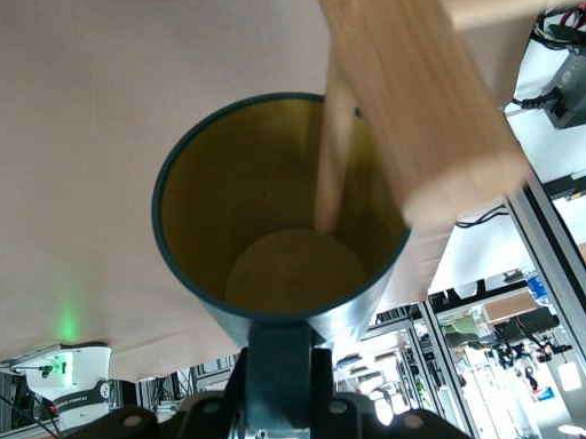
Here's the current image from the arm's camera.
Question: Which is the closer of the two, the spot at (388, 216) or the spot at (26, 191)?
Answer: The spot at (388, 216).

Question: how far is the spot at (174, 209) from the spot at (337, 189) in real life
Measure in cm.
Answer: About 5.9 centimetres.

Question: Please report the distance between the lens and the spot at (58, 207). Measure in cm.
Answer: About 56.7 centimetres.

Question: Is the spot at (174, 209) less than 10 centimetres away from where the picture was taken? Write 1 for yes and 0 for no.
Answer: 0

Question: How far is the spot at (287, 266) from where the picture was taken? Measure in cm.
Answer: About 19.5 centimetres.

Question: I want to know how far the spot at (193, 176) is from the camera. Measure in cm.
Answer: About 15.1 centimetres.

Question: Estimate the distance between the camera and the spot at (337, 189). Measure in cm.
Answer: About 16.5 centimetres.

